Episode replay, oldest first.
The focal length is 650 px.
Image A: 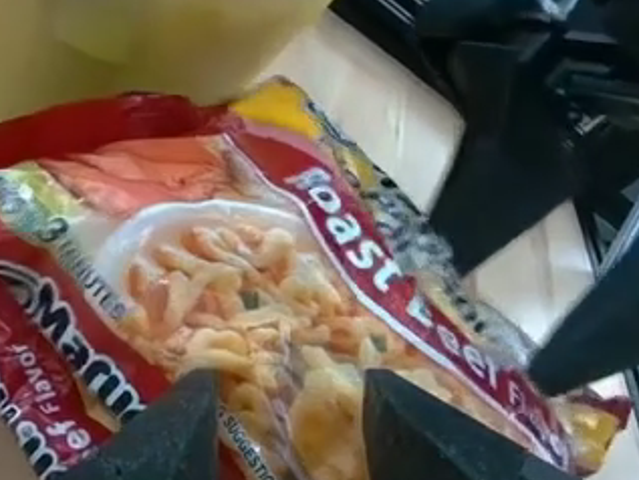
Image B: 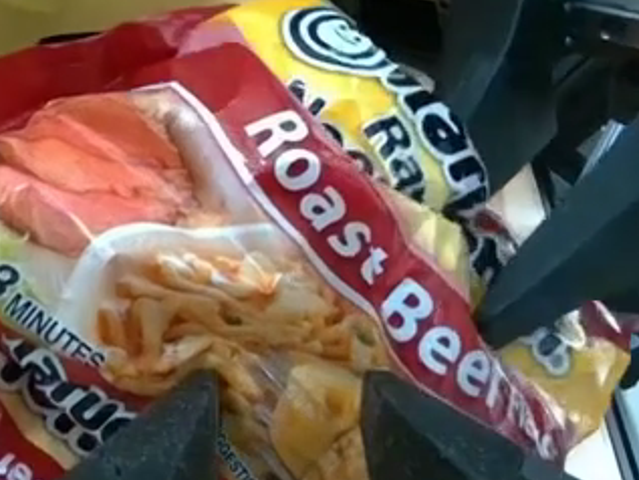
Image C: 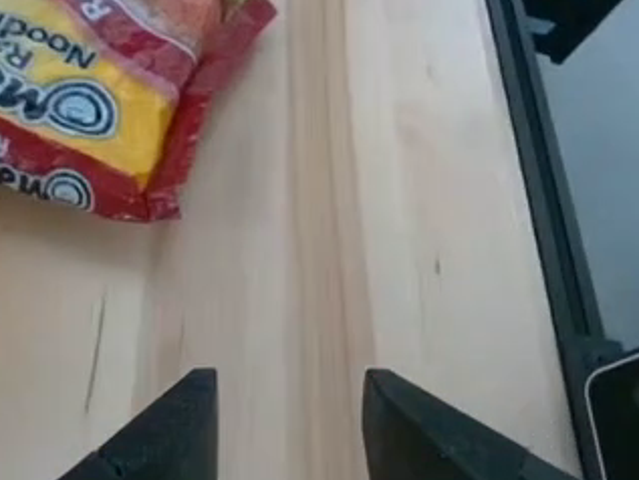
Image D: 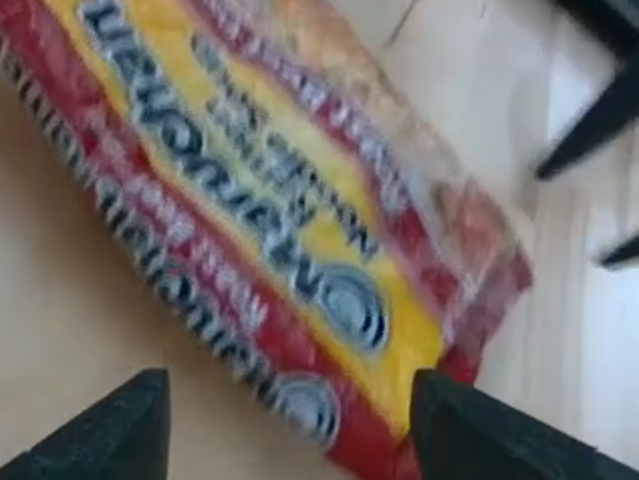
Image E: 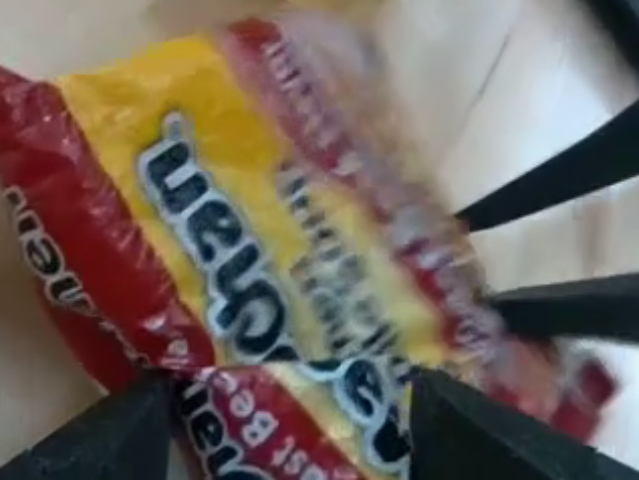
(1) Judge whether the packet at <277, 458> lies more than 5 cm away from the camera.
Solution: yes
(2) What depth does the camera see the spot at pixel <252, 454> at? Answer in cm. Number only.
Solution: 10.0
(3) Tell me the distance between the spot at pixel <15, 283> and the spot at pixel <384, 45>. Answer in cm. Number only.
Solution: 15.7
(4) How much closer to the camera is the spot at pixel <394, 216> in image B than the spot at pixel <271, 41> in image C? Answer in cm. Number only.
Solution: 14.8
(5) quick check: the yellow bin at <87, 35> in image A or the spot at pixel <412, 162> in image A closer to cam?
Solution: yellow bin at <87, 35> in image A
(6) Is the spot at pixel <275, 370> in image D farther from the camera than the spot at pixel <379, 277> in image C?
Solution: no
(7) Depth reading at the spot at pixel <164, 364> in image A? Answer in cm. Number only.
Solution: 11.2
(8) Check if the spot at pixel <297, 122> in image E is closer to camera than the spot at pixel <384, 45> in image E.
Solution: yes
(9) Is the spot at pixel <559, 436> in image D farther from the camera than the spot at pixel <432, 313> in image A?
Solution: no
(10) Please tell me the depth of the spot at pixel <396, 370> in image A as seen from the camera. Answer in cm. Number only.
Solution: 12.9
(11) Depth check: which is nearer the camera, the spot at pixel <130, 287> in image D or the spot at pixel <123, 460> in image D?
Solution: spot at pixel <123, 460> in image D
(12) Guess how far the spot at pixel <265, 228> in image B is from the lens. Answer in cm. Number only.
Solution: 10.2
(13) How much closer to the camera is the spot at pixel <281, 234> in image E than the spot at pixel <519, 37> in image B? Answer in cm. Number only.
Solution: 3.2
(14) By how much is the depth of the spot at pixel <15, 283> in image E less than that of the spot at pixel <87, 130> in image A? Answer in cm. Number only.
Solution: 3.9
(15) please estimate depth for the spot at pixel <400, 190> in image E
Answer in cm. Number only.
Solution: 14.7
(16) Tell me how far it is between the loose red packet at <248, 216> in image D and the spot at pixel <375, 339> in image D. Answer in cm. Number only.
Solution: 3.8
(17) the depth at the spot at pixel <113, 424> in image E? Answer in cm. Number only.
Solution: 7.8
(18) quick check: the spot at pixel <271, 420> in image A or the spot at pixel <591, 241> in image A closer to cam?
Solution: spot at pixel <271, 420> in image A
